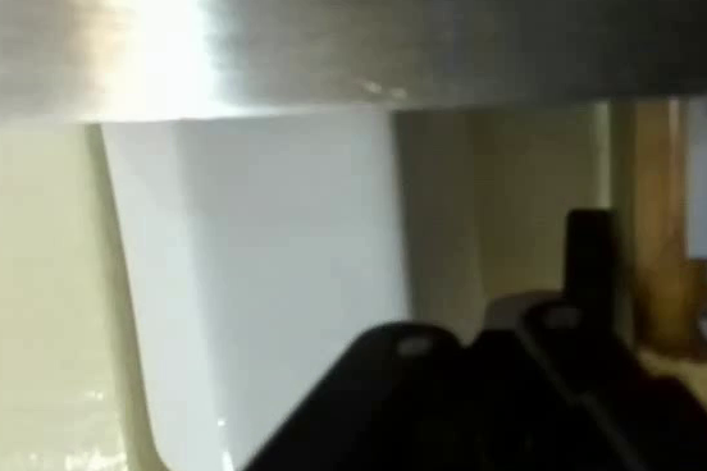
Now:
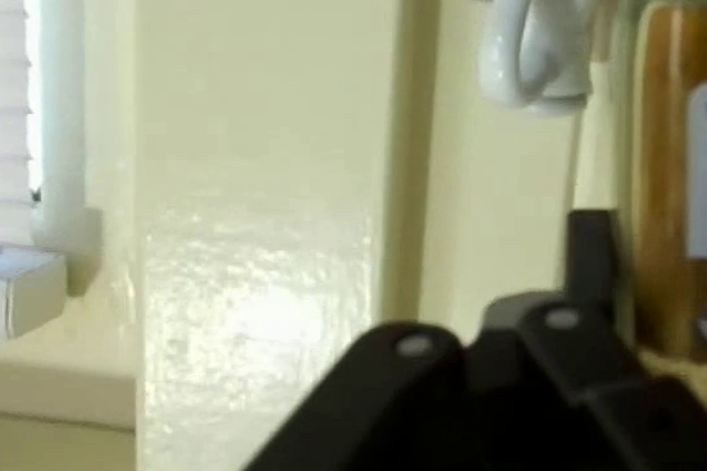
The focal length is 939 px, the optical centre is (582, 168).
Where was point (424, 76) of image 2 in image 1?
out of view
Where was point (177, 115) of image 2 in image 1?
out of view
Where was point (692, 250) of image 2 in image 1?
moved
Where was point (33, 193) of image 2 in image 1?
out of view
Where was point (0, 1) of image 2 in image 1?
out of view
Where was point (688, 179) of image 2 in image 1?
moved
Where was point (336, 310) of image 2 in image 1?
out of view
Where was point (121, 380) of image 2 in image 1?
out of view
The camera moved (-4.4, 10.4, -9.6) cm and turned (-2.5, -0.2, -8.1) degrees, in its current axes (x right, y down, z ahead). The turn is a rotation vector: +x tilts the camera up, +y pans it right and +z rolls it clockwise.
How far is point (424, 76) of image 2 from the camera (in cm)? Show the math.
Same point in image 1: out of view, so can't triangulate
Depth by eye ≈ 31.7 cm
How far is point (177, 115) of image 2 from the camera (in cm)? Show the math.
Same point in image 1: out of view, so can't triangulate
Depth by eye ≈ 31.2 cm
